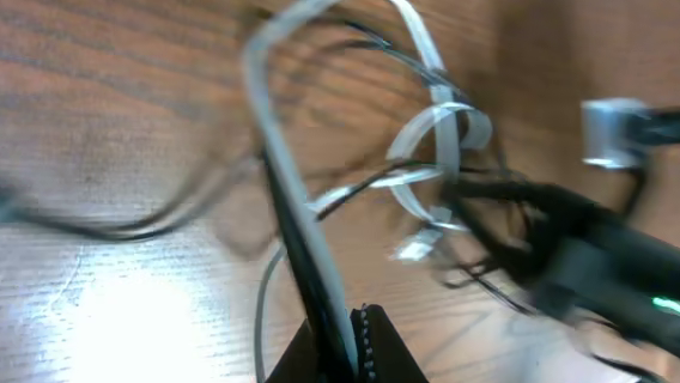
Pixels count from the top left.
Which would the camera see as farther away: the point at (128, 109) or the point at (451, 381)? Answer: The point at (451, 381).
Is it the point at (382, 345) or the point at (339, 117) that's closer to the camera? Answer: The point at (382, 345).
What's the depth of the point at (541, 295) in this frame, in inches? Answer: Approximately 8.5 inches.
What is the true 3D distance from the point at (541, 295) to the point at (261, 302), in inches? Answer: Approximately 6.8 inches.
